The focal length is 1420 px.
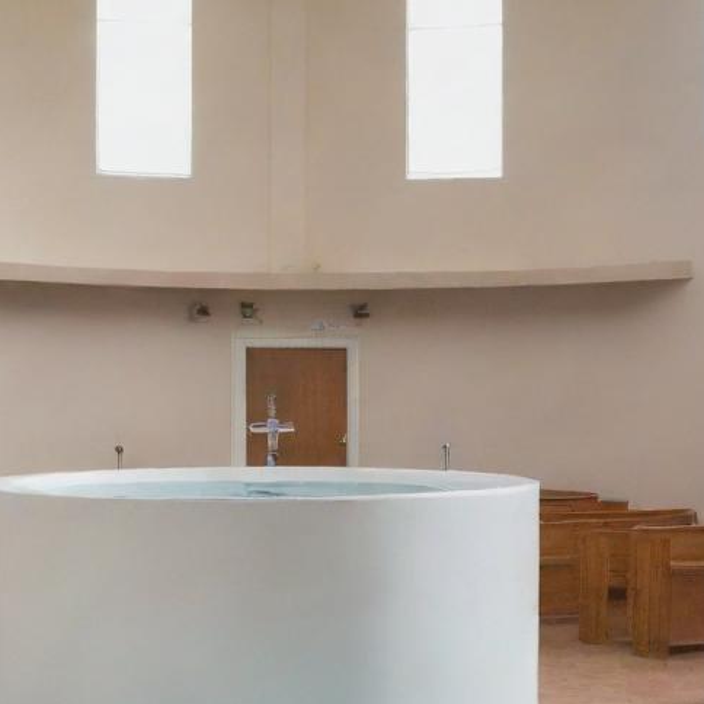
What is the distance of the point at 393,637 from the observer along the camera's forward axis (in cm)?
359

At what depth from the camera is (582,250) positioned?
35.0 feet

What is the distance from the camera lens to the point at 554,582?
823 cm

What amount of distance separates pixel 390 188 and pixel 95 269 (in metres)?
2.43

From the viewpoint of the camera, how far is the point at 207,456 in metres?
10.9

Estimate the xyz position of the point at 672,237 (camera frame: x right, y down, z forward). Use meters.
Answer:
(2.22, -0.78, 10.18)

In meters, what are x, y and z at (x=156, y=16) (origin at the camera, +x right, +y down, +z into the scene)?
(-1.50, -2.53, 11.01)

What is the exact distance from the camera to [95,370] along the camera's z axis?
10.6 metres

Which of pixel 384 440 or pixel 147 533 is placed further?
pixel 384 440

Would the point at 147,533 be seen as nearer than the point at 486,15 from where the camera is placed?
Yes

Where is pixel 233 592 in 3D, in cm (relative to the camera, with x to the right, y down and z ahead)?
(-29, 60, 348)

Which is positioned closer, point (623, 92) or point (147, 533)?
point (147, 533)

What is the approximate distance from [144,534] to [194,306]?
24.3 feet

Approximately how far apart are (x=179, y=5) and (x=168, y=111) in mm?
806

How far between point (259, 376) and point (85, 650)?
24.4 feet

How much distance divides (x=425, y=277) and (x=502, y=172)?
1.15 m

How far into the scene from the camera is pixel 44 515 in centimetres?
365

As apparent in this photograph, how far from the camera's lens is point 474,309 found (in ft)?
36.1

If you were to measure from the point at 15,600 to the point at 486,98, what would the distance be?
8.14 m

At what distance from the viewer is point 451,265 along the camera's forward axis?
433 inches

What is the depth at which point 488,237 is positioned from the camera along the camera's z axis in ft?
36.0
